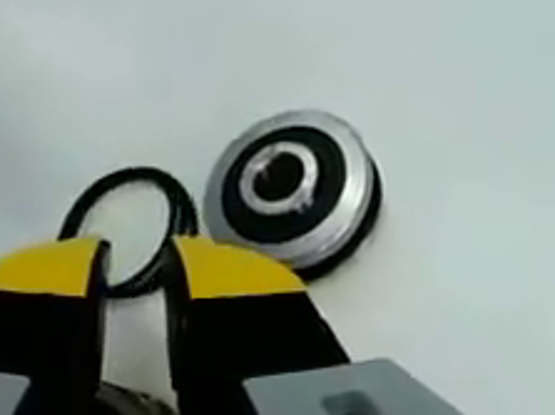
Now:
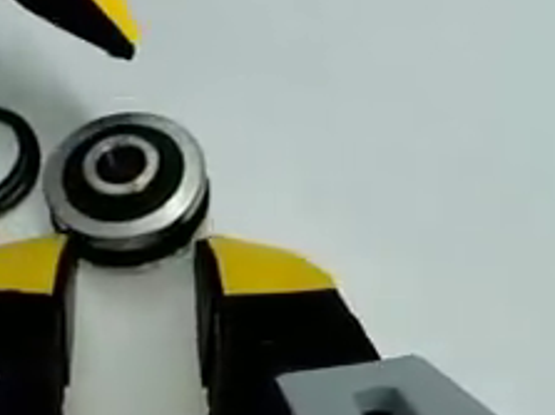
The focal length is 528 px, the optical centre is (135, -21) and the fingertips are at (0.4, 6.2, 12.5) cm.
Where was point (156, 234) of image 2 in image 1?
[345, 236]
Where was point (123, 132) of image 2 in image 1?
[269, 143]
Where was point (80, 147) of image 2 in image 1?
[231, 174]
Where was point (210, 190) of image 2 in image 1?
[376, 171]
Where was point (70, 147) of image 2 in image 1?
[221, 178]
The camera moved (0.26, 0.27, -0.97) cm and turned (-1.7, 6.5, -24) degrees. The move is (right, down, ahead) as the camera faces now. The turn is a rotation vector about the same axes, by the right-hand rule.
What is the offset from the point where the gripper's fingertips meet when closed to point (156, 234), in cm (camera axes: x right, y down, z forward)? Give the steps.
Match in image 1: (345, 236)
Lens distortion: too large to triangulate
Depth ≈ 11.4 cm
Right of the camera ≈ 0.5 cm
Down from the camera ≈ 6.0 cm
Offset = (right, down, depth) − fingertips = (0.5, 6.0, 11.4) − (0.4, 6.2, 12.5) = (0.1, -0.2, -1.1) cm
Between the fingers? yes
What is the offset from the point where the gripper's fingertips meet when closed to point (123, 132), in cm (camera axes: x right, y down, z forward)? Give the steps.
Match in image 1: (269, 143)
Lens distortion: too large to triangulate
Depth ≈ 13.8 cm
Right of the camera = (x − centre x) × depth / focal length = (123 − 135) × 13.8 / 528 = -0.3 cm
Down from the camera = (y − centre y) × depth / focal length = (132 − (-21)) × 13.8 / 528 = 4.0 cm
Offset = (right, down, depth) − fingertips = (-0.3, 4.0, 13.8) − (0.4, 6.2, 12.5) = (-0.7, -2.2, 1.3) cm
Between the fingers? no
